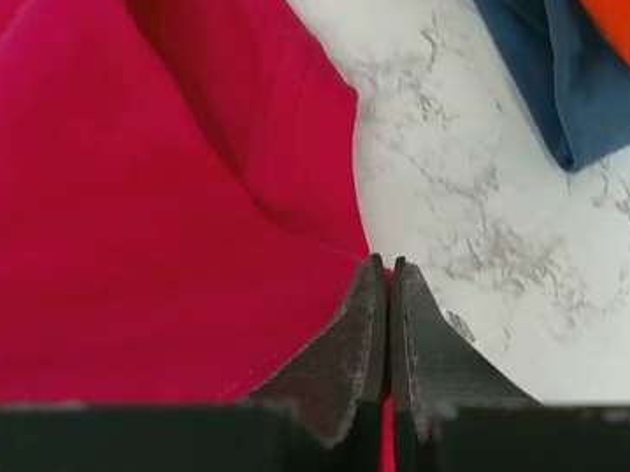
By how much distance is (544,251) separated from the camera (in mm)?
221

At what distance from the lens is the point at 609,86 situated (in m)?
0.20

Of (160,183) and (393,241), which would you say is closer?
(160,183)

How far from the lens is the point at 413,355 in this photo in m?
0.10

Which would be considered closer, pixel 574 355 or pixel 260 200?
pixel 260 200

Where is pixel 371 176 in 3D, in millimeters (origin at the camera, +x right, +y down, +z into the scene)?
(19, -20, 224)

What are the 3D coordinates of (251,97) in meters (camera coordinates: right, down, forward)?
(-0.018, -0.041, 0.201)

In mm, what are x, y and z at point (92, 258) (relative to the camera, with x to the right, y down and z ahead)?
(-58, 6, 190)

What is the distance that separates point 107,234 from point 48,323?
0.03 metres

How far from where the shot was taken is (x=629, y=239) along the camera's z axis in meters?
0.22

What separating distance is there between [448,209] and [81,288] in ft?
0.37

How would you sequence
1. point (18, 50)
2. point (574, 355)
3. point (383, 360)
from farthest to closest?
point (574, 355) → point (18, 50) → point (383, 360)

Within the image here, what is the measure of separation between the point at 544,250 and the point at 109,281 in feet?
0.44

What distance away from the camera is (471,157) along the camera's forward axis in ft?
0.73

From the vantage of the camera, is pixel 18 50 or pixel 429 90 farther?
pixel 429 90

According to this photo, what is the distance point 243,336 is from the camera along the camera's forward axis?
0.19 metres

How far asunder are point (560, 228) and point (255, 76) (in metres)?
0.11

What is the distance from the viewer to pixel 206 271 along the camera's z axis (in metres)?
0.19

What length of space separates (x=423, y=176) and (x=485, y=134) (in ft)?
0.08

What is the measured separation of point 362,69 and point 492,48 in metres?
0.05

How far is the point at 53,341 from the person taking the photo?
19.0 centimetres

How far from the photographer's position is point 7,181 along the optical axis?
185 mm

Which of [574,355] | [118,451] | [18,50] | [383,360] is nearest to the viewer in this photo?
[118,451]
